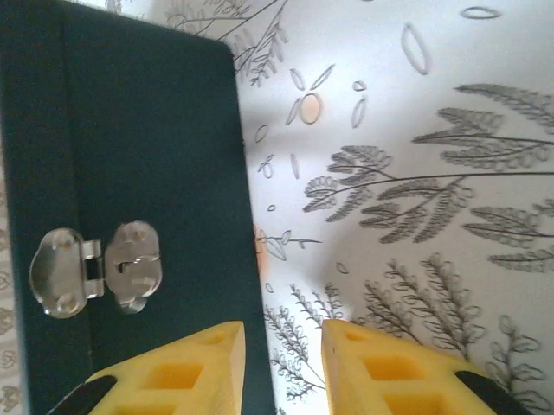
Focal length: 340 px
I need to center on the box at (121, 156). Shift left or right?
Answer:
left
Determine the left-right offset of the silver clasp at (95, 272) from the fingertips.
Answer:
left by 0.050 metres
Compute the distance along the gripper's forward axis from the finger tips to the box at (121, 156).
Answer:
0.026 metres
